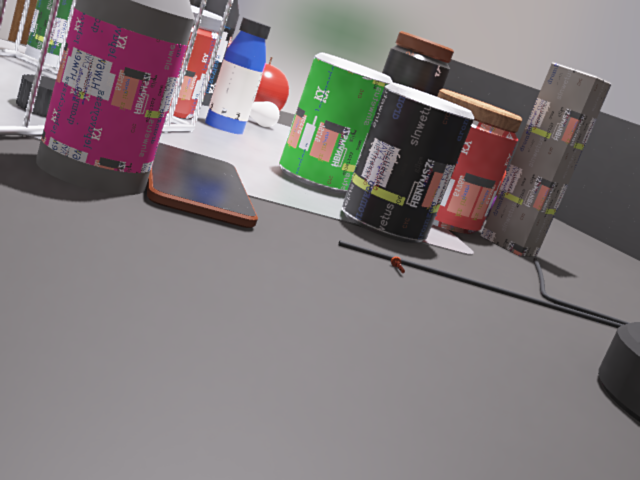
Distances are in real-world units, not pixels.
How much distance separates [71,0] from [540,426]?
25.62 inches

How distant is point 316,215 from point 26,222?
0.868 ft

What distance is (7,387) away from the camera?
0.26 meters

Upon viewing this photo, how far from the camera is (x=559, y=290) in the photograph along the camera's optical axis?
0.66 m

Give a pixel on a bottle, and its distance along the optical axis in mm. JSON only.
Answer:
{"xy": [239, 78], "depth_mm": 814}

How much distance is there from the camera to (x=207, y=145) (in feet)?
2.39

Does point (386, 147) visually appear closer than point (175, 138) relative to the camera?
Yes

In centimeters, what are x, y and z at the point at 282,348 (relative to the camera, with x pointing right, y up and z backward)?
(-1.7, -4.8, -36.0)

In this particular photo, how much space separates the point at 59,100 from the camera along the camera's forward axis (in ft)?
1.58

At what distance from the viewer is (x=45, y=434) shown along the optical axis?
0.24m

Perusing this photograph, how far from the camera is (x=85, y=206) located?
0.45 meters

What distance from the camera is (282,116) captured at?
110.2 centimetres

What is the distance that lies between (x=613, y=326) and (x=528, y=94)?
0.62 metres

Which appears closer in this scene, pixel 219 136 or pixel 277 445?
pixel 277 445

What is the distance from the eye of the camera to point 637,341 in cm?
44.3

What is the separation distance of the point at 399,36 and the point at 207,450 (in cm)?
65.0

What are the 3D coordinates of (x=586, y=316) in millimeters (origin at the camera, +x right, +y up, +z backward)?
(198, -57, -599)

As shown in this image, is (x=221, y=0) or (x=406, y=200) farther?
(x=221, y=0)
